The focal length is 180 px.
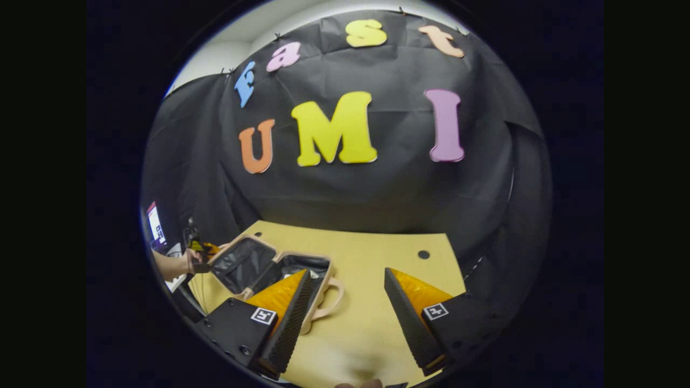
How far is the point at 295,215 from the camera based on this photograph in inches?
37.45

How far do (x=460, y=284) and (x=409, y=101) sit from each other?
2.492ft

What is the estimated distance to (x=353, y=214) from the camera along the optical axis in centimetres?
83.7

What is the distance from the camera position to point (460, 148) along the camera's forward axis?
531 millimetres

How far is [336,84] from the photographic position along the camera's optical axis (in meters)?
0.548

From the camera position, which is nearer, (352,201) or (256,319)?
(256,319)

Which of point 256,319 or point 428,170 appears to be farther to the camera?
point 428,170

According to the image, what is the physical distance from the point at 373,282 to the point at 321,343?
0.293 metres

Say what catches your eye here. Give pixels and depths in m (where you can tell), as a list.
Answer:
- suitcase (245, 264)
- table (372, 258)
- booth wall (377, 188): 0.727 m

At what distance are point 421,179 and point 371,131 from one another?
293 mm

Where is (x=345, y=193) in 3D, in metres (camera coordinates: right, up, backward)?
(0.016, 0.086, -0.792)

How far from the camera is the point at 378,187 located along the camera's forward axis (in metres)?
0.723

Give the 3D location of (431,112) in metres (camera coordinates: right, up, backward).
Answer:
(0.327, 0.407, -0.499)

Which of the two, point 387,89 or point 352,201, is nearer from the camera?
point 387,89

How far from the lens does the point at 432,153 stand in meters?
0.583

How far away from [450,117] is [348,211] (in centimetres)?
64.9

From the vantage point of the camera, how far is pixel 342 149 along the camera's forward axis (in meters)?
0.700

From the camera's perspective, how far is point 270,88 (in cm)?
61.5
